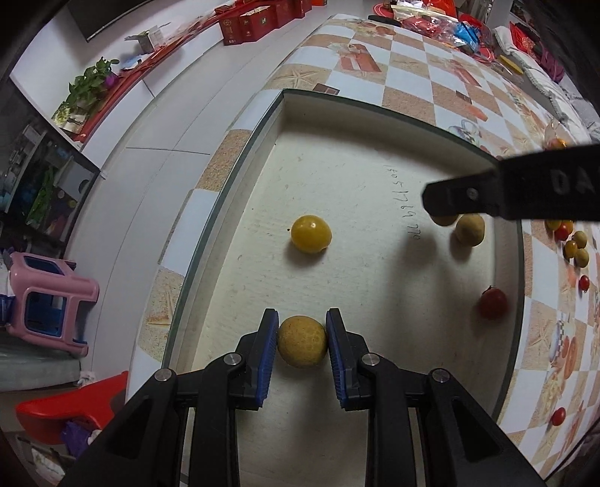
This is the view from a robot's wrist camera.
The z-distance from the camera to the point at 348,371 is 7 cm.
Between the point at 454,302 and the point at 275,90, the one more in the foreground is the point at 454,302.
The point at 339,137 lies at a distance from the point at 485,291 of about 17 cm.
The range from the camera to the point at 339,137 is 17 cm.
